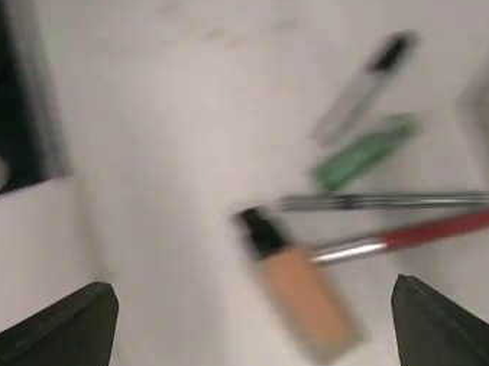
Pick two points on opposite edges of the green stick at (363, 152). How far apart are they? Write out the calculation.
True size ≈ 7.5 cm
Endpoints: (317, 184), (415, 118)
Apparent size = √((415 - 317)² + (184 - 118)²) = 118 px
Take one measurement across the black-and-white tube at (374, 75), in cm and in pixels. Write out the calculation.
True size ≈ 9.8 cm
Endpoints: (317, 145), (410, 32)
Apparent size = √((410 - 317)² + (145 - 32)²) = 146 px
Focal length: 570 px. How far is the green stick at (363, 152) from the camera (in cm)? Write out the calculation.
Depth = focal length · true size / apparent size = 570 · 7.5 / 118 = 36.2 cm
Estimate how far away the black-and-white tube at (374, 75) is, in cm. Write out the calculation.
Depth = focal length · true size / apparent size = 570 · 9.8 / 146 = 38.3 cm
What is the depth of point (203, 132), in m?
0.359
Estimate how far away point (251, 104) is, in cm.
36.3
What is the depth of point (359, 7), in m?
0.376
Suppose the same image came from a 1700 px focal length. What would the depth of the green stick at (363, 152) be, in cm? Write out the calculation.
Depth = focal length · true size / apparent size = 1700 · 7.5 / 118 = 108.1 cm
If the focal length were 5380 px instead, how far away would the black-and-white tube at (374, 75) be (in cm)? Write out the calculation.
Depth = focal length · true size / apparent size = 5380 · 9.8 / 146 = 361.1 cm
